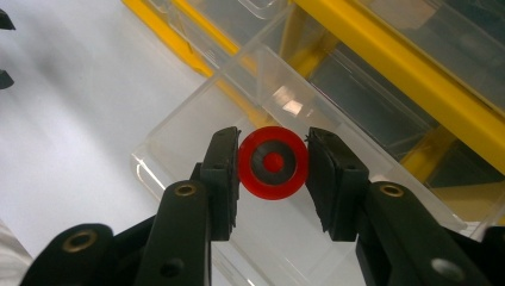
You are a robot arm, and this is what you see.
The real-world width of the red disc at (263,190) is close to 2.3cm.
